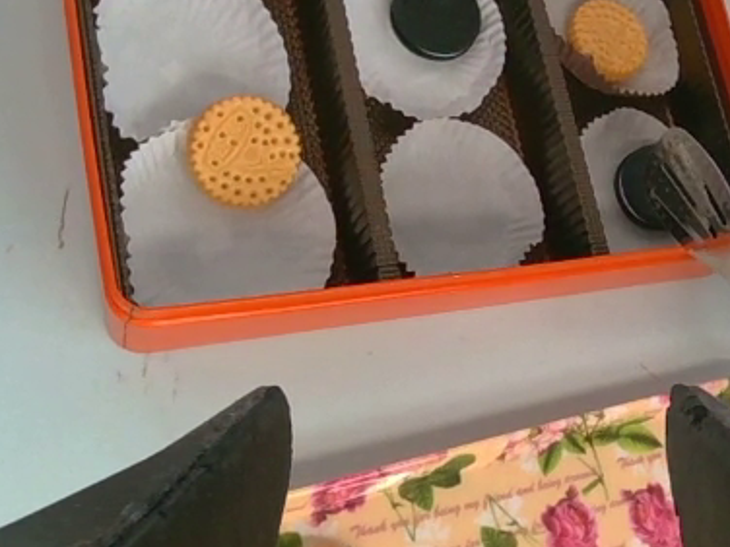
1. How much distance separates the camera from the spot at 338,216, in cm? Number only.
38.4
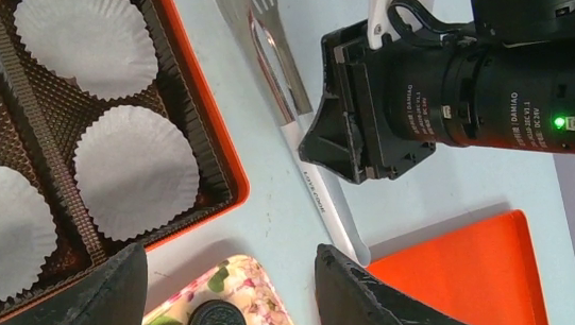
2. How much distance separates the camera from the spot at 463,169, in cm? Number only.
54.5
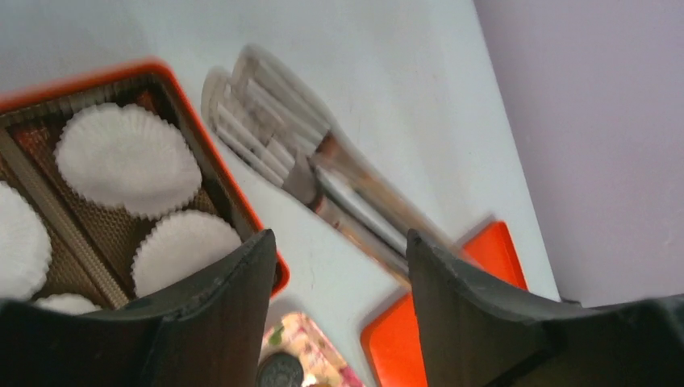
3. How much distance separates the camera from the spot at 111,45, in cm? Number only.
27.9
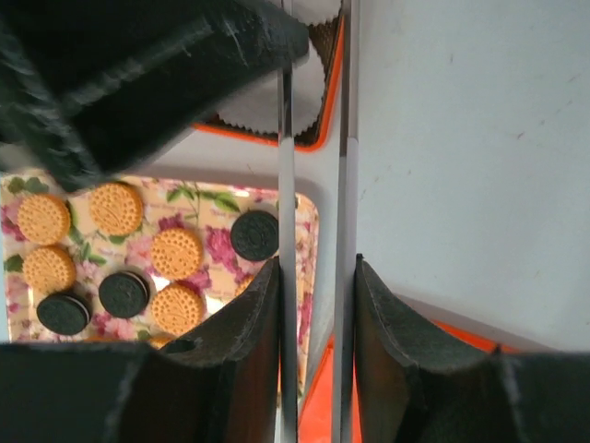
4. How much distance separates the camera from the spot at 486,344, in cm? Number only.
36.0
